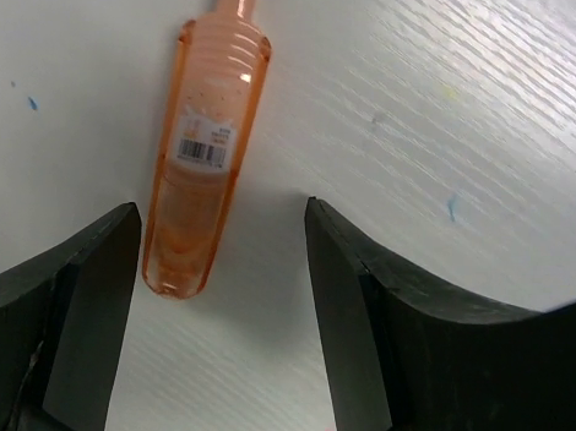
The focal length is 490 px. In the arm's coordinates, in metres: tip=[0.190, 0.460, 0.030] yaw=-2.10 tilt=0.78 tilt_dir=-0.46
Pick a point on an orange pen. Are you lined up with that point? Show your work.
Orange pen: at (208, 162)
Going straight down, the gripper lands at: (222, 214)
Error right in the image ≈ -0.003 m
Error up in the image ≈ 0.017 m
Image right, in the arm's axes = (cos(yaw), sin(yaw)) = (cos(-2.10), sin(-2.10)) = (-0.505, -0.863)
Image up, in the arm's axes = (-sin(yaw), cos(yaw)) = (0.863, -0.505)
Move = error right · image right + error up · image up = -0.003 · (-0.505, -0.863) + 0.017 · (0.863, -0.505) = (0.016, -0.006) m
New position = tip + move = (0.190, 0.460) + (0.016, -0.006) = (0.206, 0.454) m
Distance to move = √(0.016² + (-0.006)²) = 0.017 m
Lined up (within 0.02 m)? 0.017 < 0.02, so yes
